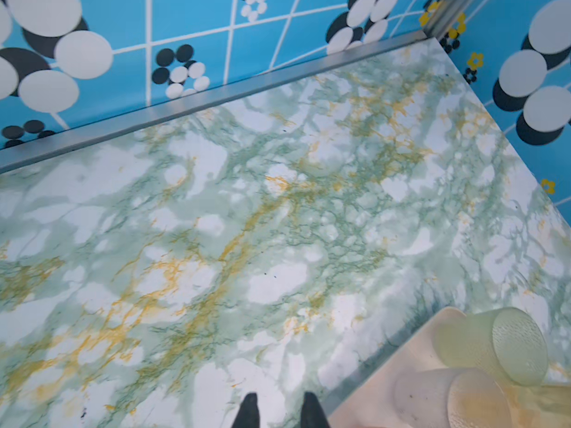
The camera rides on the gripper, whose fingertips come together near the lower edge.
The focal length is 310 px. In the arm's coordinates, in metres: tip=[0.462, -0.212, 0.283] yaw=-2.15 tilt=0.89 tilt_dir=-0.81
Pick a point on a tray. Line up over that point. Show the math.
Tray: at (368, 407)
Going straight down, the gripper lands at: (206, 381)
Offset right in the picture ≈ 0.188 m
Offset up in the picture ≈ -0.029 m
Picture right, in the arm's axes = (cos(yaw), sin(yaw)) = (cos(-2.15), sin(-2.15)) = (-0.547, -0.837)
Picture up, in the arm's axes = (-sin(yaw), cos(yaw)) = (0.837, -0.547)
Move = offset right × picture right + offset up × picture up = 0.188 × (-0.547, -0.837) + (-0.029) × (0.837, -0.547) = (-0.127, -0.141) m
New position = tip + move = (0.462, -0.212) + (-0.127, -0.141) = (0.335, -0.353) m
Length of the move = √((-0.127)² + (-0.141)²) = 0.190 m
Lined up before moving (within 0.02 m)? 0.190 ≥ 0.02, so no
